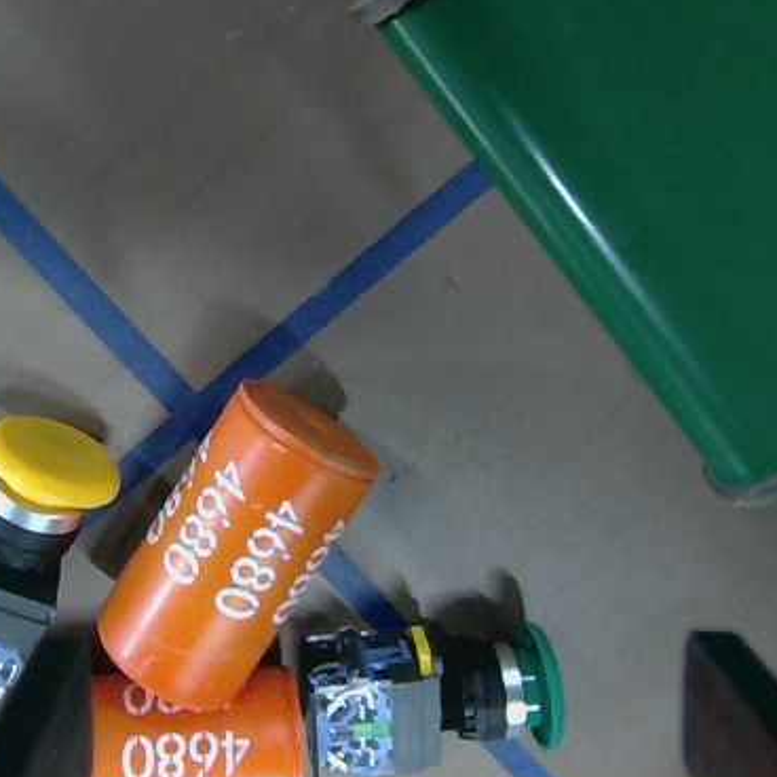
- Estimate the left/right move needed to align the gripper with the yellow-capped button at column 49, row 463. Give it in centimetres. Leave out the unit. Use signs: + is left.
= +8.3
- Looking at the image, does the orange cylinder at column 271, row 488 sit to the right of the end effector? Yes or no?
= no
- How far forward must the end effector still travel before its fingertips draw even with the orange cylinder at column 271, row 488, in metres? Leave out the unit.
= 0.078
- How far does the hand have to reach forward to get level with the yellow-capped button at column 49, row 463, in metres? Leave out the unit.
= 0.100
